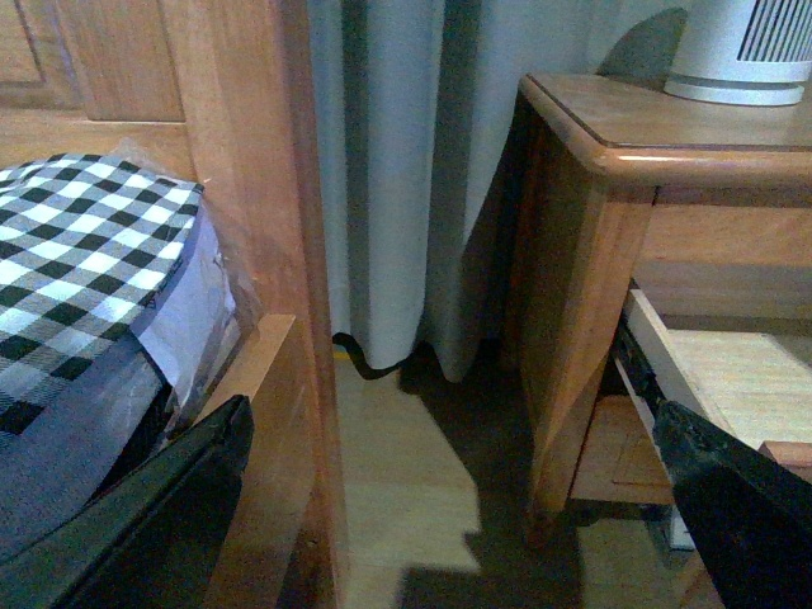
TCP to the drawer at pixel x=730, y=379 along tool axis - 22.4 cm
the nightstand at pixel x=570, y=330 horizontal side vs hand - right
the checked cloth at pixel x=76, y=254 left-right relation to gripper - left
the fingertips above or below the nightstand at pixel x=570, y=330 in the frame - below
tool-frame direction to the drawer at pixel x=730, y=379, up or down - down
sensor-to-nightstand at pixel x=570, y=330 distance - 44.7 cm
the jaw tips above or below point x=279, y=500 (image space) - above
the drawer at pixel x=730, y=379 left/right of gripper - right
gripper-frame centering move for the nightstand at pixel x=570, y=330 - 13.7 cm to the right, 16.9 cm down
